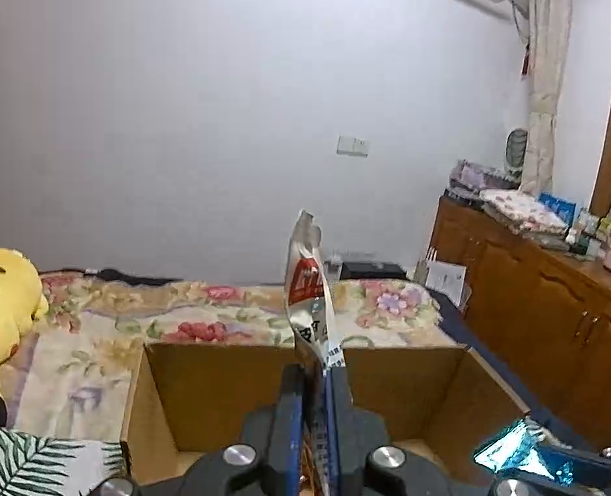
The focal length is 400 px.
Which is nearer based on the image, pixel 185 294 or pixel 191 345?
pixel 191 345

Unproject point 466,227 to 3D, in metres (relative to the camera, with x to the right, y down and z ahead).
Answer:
(0.841, -0.117, 1.986)

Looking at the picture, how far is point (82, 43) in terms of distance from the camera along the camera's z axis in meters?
1.434

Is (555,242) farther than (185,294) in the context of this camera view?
Yes

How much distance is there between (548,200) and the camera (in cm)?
175.2

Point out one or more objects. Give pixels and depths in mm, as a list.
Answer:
- silver vacuum-packed snack pouch [313,311]: 125 mm
- packet [515,447]: 168 mm

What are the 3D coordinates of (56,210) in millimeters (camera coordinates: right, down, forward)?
(-1210, -201, 1676)

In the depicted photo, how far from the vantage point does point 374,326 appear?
117.1 centimetres

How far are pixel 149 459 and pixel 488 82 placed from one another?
2418mm

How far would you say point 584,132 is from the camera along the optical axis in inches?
63.35

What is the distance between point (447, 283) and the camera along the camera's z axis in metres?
2.009

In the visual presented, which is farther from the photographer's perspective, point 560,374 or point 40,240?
point 40,240

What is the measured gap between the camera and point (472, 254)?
6.320 feet

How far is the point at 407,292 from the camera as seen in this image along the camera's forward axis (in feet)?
4.495

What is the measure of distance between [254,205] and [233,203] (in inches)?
4.09

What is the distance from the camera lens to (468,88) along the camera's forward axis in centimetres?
201.4

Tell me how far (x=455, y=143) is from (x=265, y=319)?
5.255 feet

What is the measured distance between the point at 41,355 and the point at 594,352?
171.7 centimetres
